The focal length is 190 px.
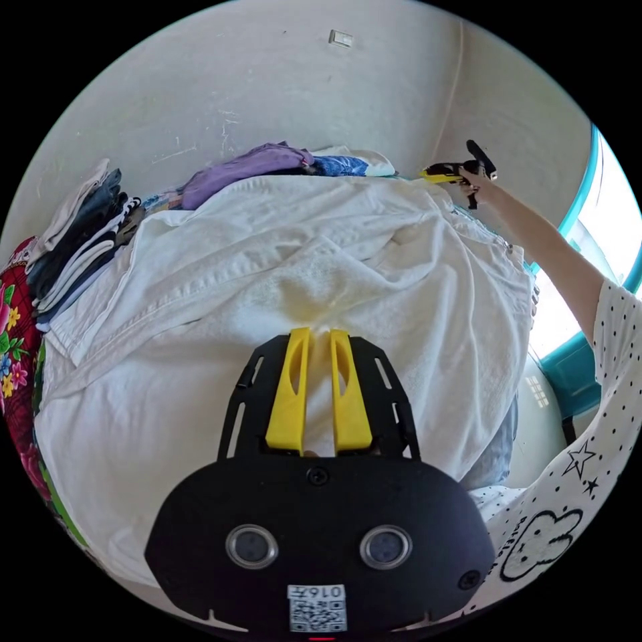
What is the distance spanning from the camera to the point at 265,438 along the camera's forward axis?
6.1 cm

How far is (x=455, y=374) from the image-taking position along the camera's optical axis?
19.9cm

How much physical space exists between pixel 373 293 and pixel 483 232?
1.432 feet

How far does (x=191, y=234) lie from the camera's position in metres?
0.305

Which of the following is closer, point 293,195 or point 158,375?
point 158,375

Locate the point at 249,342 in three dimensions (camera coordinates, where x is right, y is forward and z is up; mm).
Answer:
(-77, 180, -15)

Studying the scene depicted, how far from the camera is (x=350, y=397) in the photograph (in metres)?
0.077

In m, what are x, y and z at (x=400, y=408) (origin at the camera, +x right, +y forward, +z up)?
(0.032, 0.072, -0.034)

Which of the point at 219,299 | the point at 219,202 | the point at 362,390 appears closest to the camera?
the point at 362,390

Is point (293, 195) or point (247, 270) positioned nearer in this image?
point (247, 270)

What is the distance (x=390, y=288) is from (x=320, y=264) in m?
0.089

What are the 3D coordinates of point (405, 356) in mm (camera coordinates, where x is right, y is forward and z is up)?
(91, 200, -32)

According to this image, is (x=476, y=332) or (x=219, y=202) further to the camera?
(x=219, y=202)

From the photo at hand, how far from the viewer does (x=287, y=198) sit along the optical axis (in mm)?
398

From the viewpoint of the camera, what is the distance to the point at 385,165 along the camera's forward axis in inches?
26.36

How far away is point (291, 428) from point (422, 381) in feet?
0.556

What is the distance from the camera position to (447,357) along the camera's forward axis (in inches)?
8.23

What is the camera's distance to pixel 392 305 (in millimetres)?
235

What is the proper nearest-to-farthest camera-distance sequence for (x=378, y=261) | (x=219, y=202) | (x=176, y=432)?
(x=176, y=432)
(x=378, y=261)
(x=219, y=202)

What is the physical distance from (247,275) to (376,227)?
21.3cm

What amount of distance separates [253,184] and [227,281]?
36.2 centimetres

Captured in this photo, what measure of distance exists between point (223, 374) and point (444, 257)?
0.369 metres

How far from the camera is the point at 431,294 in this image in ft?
0.800
